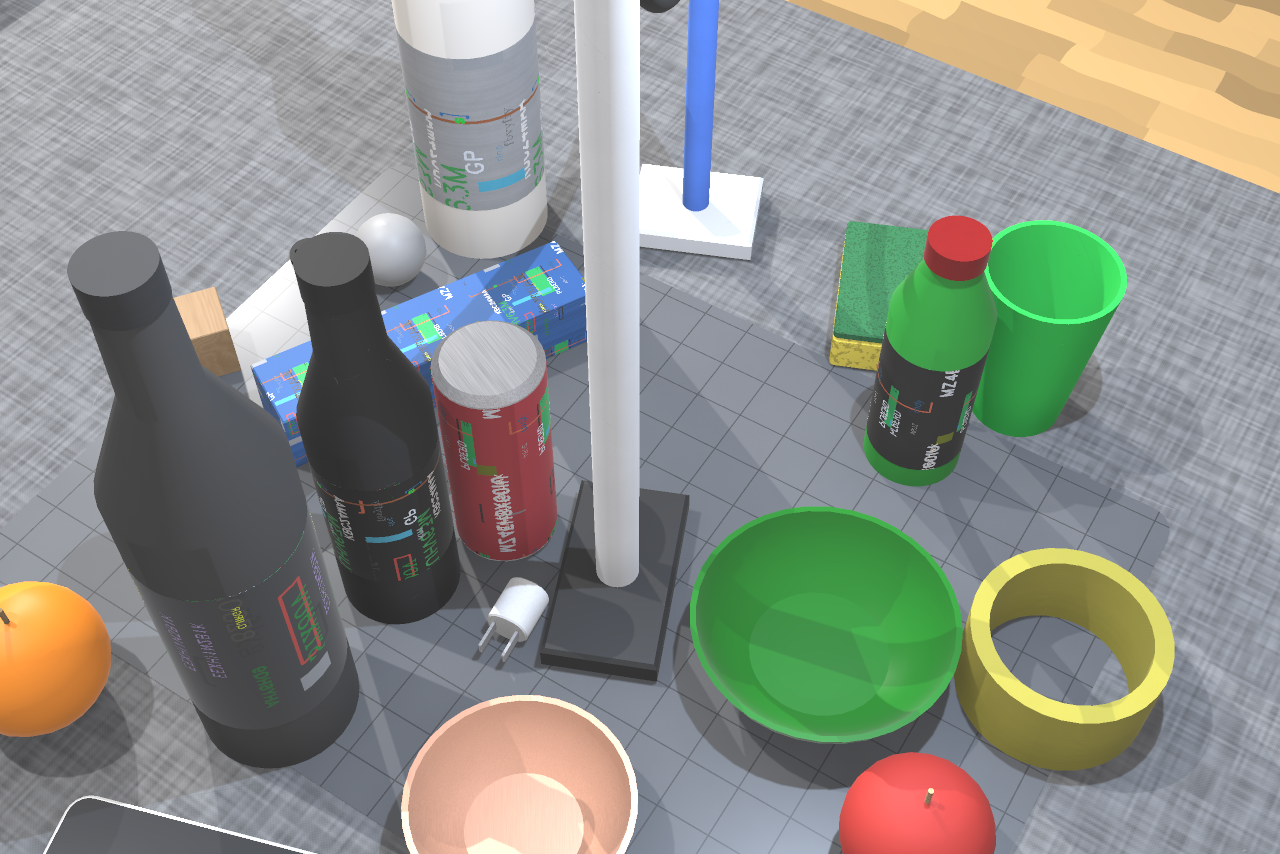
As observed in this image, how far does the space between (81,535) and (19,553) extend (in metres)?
0.03

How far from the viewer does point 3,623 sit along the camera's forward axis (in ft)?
2.27

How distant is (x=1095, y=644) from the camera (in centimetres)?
76.2

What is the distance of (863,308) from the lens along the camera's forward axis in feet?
2.82

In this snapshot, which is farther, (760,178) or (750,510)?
(760,178)

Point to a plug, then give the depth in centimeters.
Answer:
(515, 613), 75.0 centimeters

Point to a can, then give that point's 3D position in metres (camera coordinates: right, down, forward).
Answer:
(497, 438), at (-0.066, 0.005, 0.706)

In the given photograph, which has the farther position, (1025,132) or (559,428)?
(1025,132)

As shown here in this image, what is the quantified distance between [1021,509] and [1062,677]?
0.329 feet

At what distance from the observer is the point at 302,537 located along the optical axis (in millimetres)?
622

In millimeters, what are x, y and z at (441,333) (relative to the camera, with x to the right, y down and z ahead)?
(-108, -51, 835)

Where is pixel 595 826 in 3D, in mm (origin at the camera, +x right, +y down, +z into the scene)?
(-20, 181, 695)

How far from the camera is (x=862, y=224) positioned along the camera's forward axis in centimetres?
90.1

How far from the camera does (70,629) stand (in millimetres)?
701

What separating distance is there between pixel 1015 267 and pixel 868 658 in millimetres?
226

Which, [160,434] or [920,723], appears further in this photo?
[920,723]

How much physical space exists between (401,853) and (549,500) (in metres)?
0.18

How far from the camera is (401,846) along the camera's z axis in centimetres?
69.8

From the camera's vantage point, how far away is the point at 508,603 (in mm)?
753
